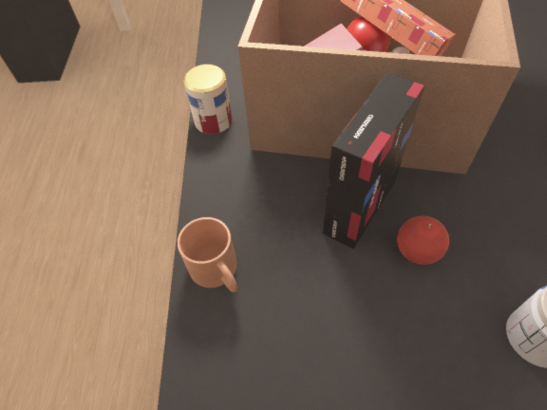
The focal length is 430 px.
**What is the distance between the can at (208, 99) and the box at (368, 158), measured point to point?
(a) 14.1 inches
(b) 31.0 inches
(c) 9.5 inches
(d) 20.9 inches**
(a)

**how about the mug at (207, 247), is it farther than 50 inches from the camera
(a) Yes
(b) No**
(b)

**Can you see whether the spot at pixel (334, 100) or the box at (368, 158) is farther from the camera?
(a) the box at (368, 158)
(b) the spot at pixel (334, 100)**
(b)

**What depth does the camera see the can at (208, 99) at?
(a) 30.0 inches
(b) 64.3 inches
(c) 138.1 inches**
(a)

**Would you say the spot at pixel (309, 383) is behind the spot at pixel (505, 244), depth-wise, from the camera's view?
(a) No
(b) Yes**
(a)

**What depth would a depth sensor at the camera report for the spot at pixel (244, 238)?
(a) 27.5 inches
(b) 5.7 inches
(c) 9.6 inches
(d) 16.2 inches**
(a)

